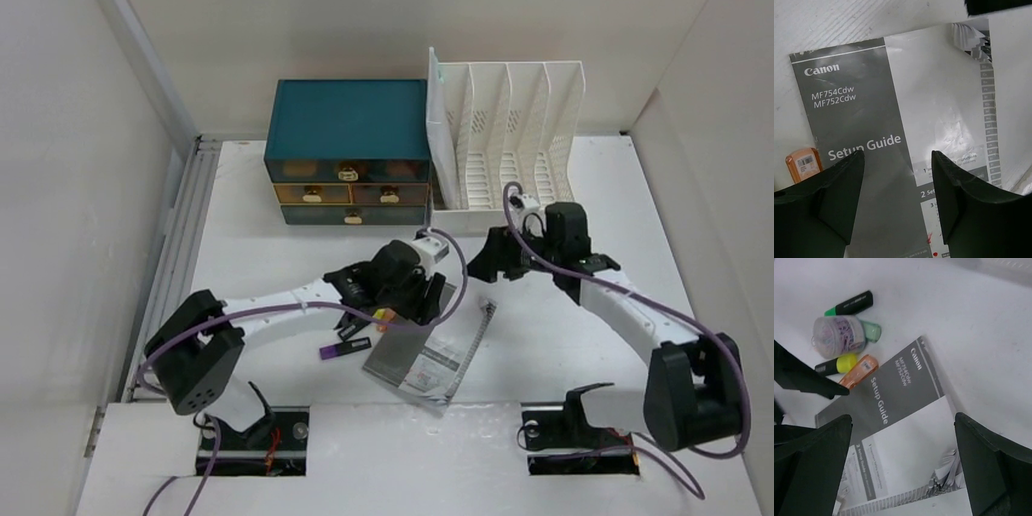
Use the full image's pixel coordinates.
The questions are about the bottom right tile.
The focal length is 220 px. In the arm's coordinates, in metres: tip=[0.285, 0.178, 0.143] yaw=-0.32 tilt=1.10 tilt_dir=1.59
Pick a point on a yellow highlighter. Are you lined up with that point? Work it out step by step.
Yellow highlighter: pixel (841, 363)
Where the gripper would land if lowered vertically: (962, 417)
Error right in the picture: about -0.193 m
Error up in the picture: about 0.090 m
Picture right, in the arm's axes = (cos(yaw), sin(yaw)) = (cos(-0.32), sin(-0.32)) = (0.949, -0.315)
Picture up, in the arm's axes = (-sin(yaw), cos(yaw)) = (0.315, 0.949)
Move = error right * picture right + error up * picture up = -0.193 * (0.949, -0.315) + 0.090 * (0.315, 0.949) = (-0.155, 0.146) m
Target = tip + move = (0.285, 0.178) + (-0.155, 0.146) = (0.130, 0.324) m
Distance to move = sqrt((-0.155)^2 + 0.146^2) = 0.213 m
Lined up (within 0.02 m)? 0.213 >= 0.02, so no
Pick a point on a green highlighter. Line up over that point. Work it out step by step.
Green highlighter: pixel (849, 303)
Where the gripper would land if lowered vertically: (962, 417)
Error right in the picture: about -0.172 m
Error up in the picture: about 0.184 m
Picture right, in the arm's axes = (cos(yaw), sin(yaw)) = (cos(-0.32), sin(-0.32)) = (0.949, -0.315)
Picture up, in the arm's axes = (-sin(yaw), cos(yaw)) = (0.315, 0.949)
Move = error right * picture right + error up * picture up = -0.172 * (0.949, -0.315) + 0.184 * (0.315, 0.949) = (-0.105, 0.229) m
Target = tip + move = (0.285, 0.178) + (-0.105, 0.229) = (0.180, 0.407) m
Distance to move = sqrt((-0.105)^2 + 0.229^2) = 0.252 m
Already lined up (within 0.02 m)? 0.252 >= 0.02, so no
